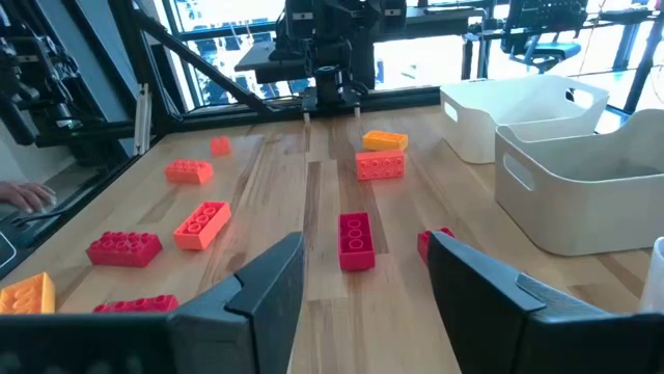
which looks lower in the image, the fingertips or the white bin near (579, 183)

the fingertips

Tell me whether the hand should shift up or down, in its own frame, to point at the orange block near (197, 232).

down

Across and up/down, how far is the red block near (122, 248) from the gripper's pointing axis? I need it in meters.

left 0.232 and down 0.123

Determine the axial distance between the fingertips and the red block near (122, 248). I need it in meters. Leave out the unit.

0.202

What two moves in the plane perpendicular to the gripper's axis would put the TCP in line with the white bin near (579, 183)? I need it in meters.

right 0.175 and down 0.031

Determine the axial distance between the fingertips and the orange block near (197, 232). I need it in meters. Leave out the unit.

0.217

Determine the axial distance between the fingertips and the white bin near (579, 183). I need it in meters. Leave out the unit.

0.145

